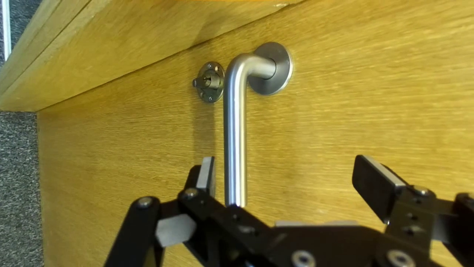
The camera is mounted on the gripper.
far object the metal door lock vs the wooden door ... The metal door lock.
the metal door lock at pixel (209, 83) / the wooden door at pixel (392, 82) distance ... 172 mm.
